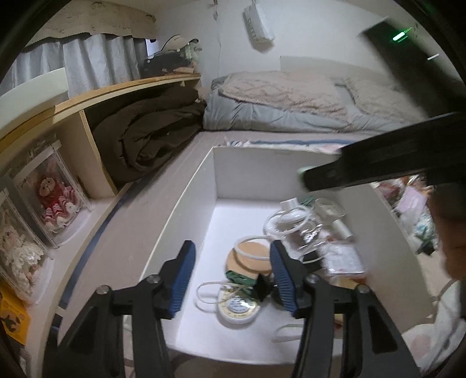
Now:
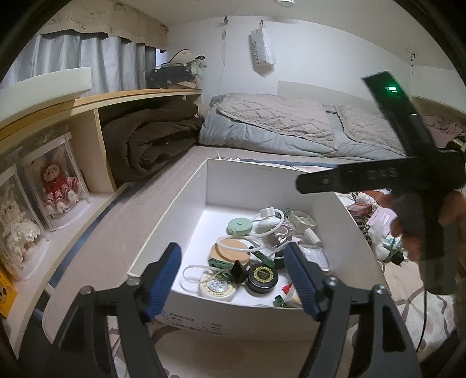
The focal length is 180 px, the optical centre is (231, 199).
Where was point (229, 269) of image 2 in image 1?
[250, 285]
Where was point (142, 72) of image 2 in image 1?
[134, 64]
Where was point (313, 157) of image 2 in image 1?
[328, 133]
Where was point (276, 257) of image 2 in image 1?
[307, 261]
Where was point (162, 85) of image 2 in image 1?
[156, 74]
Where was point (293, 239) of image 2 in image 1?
[320, 236]
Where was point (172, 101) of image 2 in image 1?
[170, 89]
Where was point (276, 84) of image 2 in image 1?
[278, 60]
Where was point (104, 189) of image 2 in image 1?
[106, 194]
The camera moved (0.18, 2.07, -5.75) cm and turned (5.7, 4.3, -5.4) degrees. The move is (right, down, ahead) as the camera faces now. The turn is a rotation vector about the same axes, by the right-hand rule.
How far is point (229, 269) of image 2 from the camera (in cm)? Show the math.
Match in image 1: (250, 285)
Lens distortion: too large to triangulate
Estimated depth ≈ 24.4 cm
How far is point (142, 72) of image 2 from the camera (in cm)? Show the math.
Match in image 1: (134, 64)
Lens distortion: too large to triangulate
Estimated depth ≈ 81.7 cm
